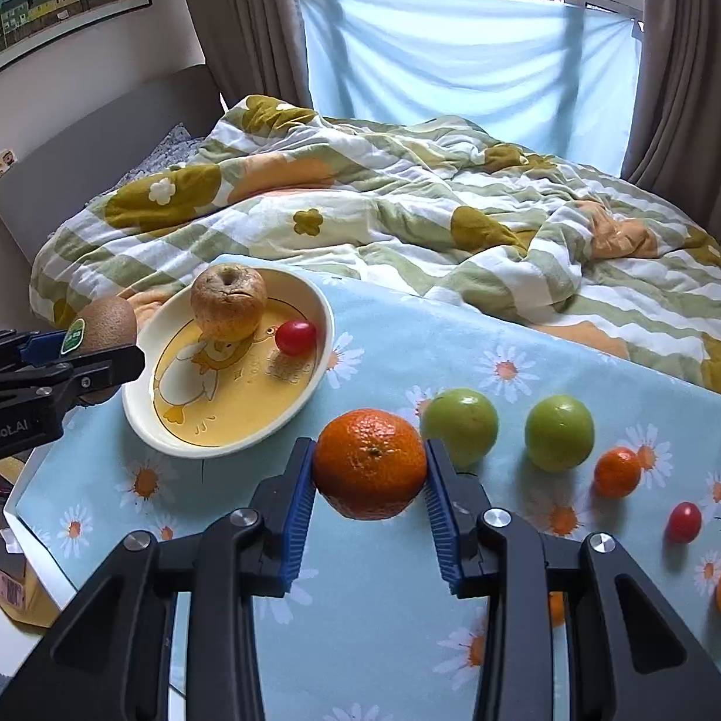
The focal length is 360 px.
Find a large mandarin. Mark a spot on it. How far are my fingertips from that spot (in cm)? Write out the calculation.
Where the fingertips would meet: at (369, 458), depth: about 12.9 cm
Large mandarin: at (368, 462), depth: about 10.0 cm
Ahead = object depth - fingertip depth = 10.0 - 12.9 = -2.9 cm
Right of the fingertips: about 0.0 cm
Down from the fingertips: about -0.7 cm
Straight-line distance = sqrt(ahead^2 + right^2 + down^2) = sqrt((-2.9)^2 + 0.0^2 + (-0.7)^2) = 3.0 cm
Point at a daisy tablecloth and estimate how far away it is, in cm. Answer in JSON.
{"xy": [395, 603], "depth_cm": 19.0}
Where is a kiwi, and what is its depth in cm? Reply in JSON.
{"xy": [108, 322], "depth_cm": 15.0}
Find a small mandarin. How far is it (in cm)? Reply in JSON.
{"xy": [616, 472], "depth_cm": 19.5}
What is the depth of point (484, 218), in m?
0.641
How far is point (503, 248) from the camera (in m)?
0.545
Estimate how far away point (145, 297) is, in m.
0.682
